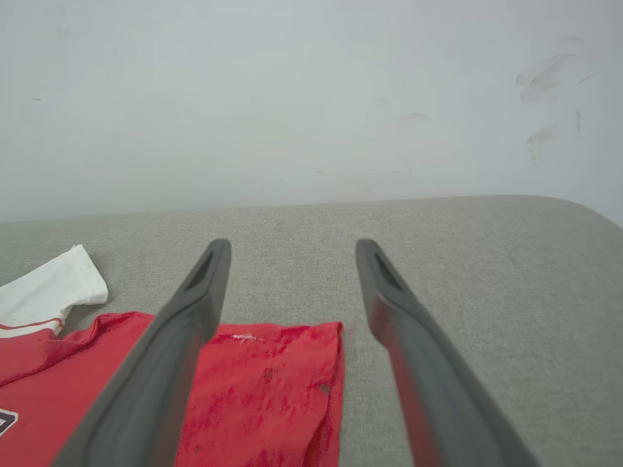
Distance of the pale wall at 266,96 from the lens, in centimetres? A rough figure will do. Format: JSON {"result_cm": 51}
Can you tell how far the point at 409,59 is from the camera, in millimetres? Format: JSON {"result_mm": 479}
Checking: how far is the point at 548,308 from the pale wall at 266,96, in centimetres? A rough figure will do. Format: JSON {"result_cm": 46}
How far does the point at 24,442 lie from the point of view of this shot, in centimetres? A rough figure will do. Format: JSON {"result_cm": 19}
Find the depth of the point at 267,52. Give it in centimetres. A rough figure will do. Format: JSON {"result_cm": 47}
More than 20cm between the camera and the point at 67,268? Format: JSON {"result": true}
